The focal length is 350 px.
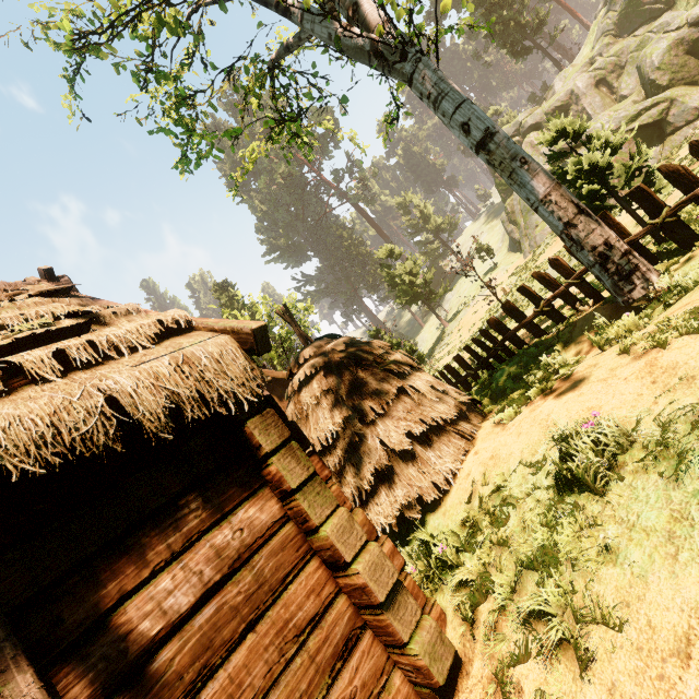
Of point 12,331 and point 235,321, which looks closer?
point 235,321

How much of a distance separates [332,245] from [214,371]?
67.1 meters

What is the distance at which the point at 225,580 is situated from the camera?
262 centimetres

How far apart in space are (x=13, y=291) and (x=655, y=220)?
412 inches

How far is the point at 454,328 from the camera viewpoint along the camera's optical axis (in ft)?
116

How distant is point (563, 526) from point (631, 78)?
3607 cm

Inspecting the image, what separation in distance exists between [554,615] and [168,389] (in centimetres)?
325

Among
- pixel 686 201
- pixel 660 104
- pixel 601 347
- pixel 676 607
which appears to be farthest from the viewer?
pixel 660 104

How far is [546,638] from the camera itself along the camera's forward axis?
2.40 metres

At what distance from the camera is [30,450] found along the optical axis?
211 centimetres

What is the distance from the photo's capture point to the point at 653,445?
262 cm

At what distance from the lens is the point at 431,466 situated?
474 centimetres

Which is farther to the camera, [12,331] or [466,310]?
[466,310]

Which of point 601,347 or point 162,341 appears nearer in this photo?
point 162,341

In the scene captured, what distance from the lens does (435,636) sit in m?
2.84

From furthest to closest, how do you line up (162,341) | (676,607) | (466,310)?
(466,310)
(162,341)
(676,607)

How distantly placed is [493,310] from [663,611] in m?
25.8

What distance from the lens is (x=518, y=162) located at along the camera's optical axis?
5.88 metres

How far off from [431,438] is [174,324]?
143 inches

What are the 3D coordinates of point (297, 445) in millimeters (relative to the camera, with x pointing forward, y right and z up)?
(3162, -469, -865)

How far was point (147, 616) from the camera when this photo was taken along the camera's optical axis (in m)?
2.29

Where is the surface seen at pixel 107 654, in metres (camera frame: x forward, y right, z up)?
(2.11, -1.46, -1.84)

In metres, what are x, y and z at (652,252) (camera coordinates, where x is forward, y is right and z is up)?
(6.61, 5.73, 1.83)
